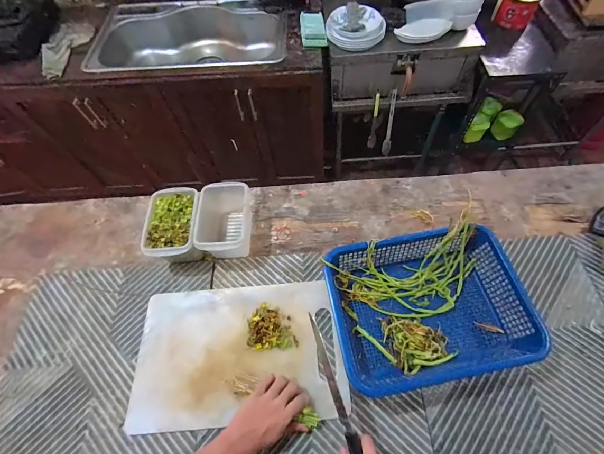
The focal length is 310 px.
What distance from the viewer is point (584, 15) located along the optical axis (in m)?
1.04

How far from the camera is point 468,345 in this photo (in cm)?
55.6

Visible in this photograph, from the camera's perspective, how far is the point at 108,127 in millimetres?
1467

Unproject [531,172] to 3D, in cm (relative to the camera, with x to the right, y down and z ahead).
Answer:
(56.9, -13.4, 73.1)

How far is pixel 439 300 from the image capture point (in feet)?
1.98

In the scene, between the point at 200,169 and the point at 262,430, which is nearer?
the point at 262,430

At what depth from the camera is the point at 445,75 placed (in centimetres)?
120.8

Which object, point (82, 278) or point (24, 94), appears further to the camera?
point (24, 94)

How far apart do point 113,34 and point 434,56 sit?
1.37m

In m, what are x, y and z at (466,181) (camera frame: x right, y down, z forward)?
(0.410, -0.113, 0.739)

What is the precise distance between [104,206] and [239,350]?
0.54 meters

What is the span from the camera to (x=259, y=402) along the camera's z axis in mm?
509

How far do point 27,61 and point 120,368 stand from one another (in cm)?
151.7

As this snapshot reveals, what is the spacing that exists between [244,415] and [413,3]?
1373 mm

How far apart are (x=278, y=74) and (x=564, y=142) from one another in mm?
1491

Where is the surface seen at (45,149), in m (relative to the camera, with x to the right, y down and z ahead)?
(-1.318, -0.399, 1.623)

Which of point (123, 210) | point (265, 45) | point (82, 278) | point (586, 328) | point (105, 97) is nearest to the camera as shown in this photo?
point (586, 328)

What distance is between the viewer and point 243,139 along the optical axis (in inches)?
57.27

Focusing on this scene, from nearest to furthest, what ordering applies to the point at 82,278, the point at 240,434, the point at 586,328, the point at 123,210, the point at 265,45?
the point at 240,434 → the point at 586,328 → the point at 82,278 → the point at 123,210 → the point at 265,45

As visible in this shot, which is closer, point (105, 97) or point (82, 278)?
point (82, 278)

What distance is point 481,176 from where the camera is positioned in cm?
73.7

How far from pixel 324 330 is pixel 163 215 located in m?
0.41

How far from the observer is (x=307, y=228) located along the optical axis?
72.6 centimetres
